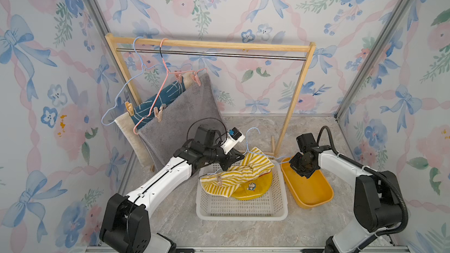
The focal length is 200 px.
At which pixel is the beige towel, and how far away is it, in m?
(126, 123), 0.713 m
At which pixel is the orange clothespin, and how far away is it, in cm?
(129, 106), 66.6 cm
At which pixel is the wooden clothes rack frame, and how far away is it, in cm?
(111, 39), 60.3 cm
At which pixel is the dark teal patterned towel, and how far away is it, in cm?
(143, 111), 73.1 cm
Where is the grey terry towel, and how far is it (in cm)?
(197, 106), 85.0 cm
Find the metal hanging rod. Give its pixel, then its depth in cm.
(125, 49), 63.2 cm
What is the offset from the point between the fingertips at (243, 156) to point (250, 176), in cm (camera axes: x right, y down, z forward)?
3.1, 8.3, 2.1
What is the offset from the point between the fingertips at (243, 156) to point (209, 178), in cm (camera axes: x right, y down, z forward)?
-13.2, 8.6, 1.1
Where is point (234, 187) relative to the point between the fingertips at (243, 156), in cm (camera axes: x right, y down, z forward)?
-3.2, 14.0, 7.1
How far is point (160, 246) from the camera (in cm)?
60.3
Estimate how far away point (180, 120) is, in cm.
80.8
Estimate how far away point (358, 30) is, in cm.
88.4
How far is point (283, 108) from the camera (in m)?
1.245
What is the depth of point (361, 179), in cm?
49.3
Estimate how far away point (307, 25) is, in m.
0.875
